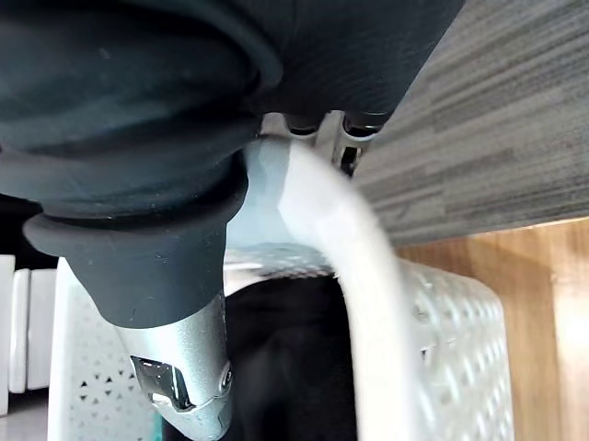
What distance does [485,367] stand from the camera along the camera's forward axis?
114 millimetres

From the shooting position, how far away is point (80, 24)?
3.2 centimetres

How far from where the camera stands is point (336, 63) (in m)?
0.062

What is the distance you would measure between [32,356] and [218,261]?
0.463m

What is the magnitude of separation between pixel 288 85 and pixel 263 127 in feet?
0.097

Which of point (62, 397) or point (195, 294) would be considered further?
point (62, 397)

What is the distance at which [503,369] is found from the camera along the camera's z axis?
15.0cm

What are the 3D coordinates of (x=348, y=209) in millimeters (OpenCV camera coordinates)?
(16, -6, 70)

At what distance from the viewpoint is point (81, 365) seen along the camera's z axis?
0.696 feet

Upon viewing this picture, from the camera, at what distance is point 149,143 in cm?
4.5

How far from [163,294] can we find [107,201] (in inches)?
0.91

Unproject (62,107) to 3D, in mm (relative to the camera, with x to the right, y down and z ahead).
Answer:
(-31, -17, 38)

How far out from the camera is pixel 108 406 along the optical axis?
21.8 centimetres

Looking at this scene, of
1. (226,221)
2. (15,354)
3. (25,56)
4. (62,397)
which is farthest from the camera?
(15,354)

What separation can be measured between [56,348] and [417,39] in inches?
11.05

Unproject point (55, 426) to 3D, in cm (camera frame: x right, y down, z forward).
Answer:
(-16.8, 14.2, 20.0)

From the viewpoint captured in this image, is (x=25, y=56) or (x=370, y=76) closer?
(x=25, y=56)

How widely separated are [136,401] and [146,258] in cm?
23.4

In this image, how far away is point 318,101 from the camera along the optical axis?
7.5 centimetres

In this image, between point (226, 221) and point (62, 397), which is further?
point (62, 397)

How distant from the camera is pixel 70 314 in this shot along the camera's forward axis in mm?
211

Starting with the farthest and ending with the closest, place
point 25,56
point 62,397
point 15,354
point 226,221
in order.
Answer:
point 15,354, point 62,397, point 226,221, point 25,56

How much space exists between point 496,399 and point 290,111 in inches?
6.27
